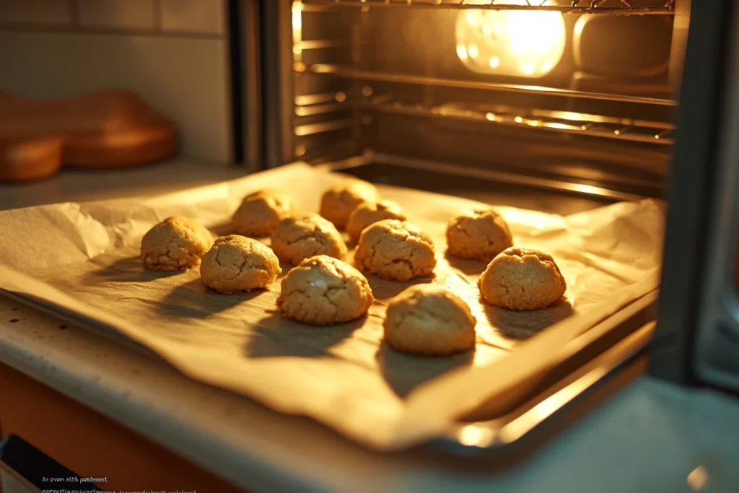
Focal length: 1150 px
Q1. what depth is the oven rack near [487, 116] at
Roughly is fine.
A1. 1.2 metres

